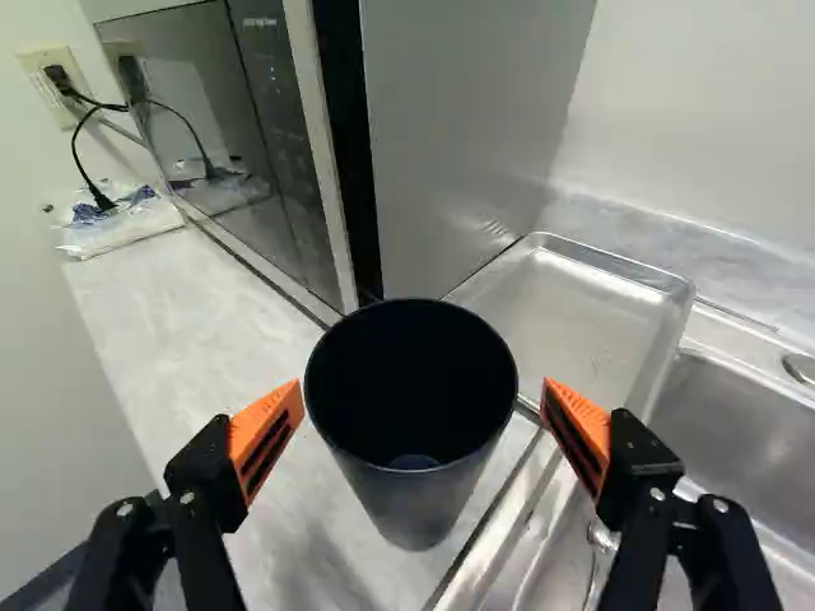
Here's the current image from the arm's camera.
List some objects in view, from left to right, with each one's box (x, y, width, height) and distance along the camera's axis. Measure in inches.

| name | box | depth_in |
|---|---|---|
| clear plastic bag | [48, 179, 137, 81] | 18.1 |
| black power cord | [71, 106, 45, 105] | 19.2 |
| black cup | [304, 299, 214, 251] | 7.8 |
| metal baking tray | [446, 232, 249, 188] | 14.9 |

